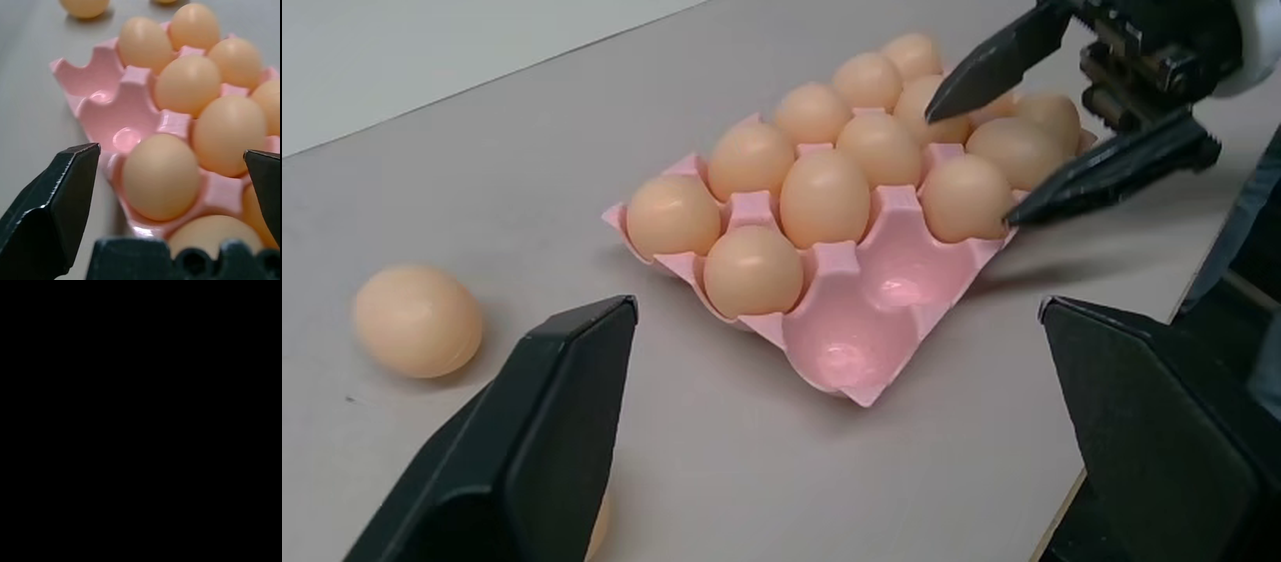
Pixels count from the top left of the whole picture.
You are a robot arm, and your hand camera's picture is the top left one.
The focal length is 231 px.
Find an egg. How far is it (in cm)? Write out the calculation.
Pixel: (160, 177)
Endpoints: (132, 149), (190, 207)
Size in pixels = √((190 - 132)² + (207 - 149)²) = 82 px
Actual size ≈ 4.1 cm
Distance from the camera = focal length × actual size / size in pixels = 231 × 4.1 / 82 = 11.5 cm
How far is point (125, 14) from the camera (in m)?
0.258
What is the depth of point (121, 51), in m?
0.171
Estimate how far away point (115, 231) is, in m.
0.136
